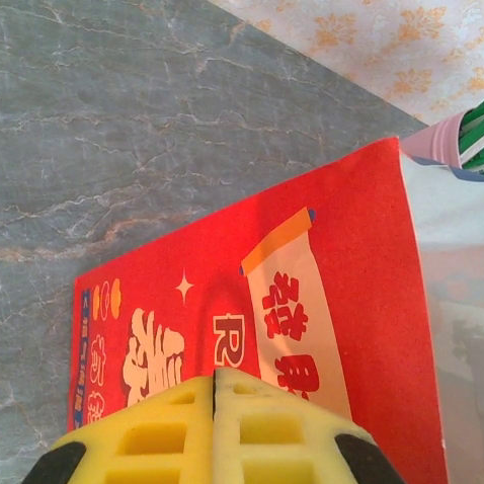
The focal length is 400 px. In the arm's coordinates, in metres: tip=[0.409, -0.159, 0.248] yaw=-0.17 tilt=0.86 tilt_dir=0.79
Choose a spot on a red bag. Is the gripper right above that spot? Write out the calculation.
Red bag: pixel (294, 288)
Going straight down, the gripper lands at: (48, 354)
Gap right in the picture ≈ 0.018 m
Gap up in the picture ≈ 0.024 m
Picture right, in the arm's axes = (cos(yaw), sin(yaw)) = (cos(-0.17), sin(-0.17)) = (0.986, -0.169)
Picture up, in the arm's axes = (-sin(yaw), cos(yaw)) = (0.169, 0.986)
Move = gap right × picture right + gap up × picture up = 0.018 × (0.986, -0.169) + 0.024 × (0.169, 0.986) = (0.022, 0.021) m
Target = tip + move = (0.409, -0.159) + (0.022, 0.021) = (0.431, -0.138) m
Length of the move = √(0.022² + 0.021²) = 0.030 m
Lined up (within 0.02 m)? 0.030 ≥ 0.02, so no
